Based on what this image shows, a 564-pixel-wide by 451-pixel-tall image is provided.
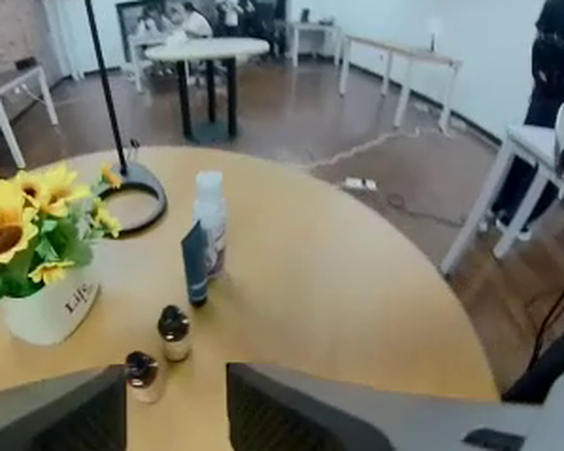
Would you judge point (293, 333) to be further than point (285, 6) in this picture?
No

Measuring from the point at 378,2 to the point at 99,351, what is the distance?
558.0cm

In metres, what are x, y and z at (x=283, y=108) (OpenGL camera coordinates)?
(0.072, 1.312, -3.193)

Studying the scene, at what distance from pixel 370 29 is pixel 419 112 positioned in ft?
6.318

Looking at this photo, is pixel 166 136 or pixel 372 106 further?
pixel 372 106

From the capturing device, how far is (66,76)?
159.78 inches

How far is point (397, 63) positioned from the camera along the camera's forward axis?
13.749ft

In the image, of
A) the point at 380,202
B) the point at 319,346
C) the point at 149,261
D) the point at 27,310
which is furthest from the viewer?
the point at 380,202

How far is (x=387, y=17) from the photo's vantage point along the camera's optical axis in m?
4.043

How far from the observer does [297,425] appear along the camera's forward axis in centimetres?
7.5

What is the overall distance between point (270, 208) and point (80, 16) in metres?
5.946

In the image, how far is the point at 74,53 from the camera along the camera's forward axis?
387.0cm

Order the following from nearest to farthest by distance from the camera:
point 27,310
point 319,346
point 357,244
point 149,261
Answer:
point 27,310
point 319,346
point 149,261
point 357,244

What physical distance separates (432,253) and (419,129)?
1997mm

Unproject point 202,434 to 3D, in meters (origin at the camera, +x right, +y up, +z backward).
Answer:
(-0.057, -0.194, -0.224)

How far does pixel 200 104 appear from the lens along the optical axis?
315.2 centimetres

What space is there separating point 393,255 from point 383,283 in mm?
63

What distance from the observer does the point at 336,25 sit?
5.026 metres

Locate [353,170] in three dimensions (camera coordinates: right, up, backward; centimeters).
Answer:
(56.1, 41.3, -230.1)

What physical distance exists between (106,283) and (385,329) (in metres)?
0.354

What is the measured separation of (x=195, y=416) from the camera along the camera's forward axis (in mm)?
234

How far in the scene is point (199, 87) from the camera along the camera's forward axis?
3686 mm

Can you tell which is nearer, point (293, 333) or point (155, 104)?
point (293, 333)
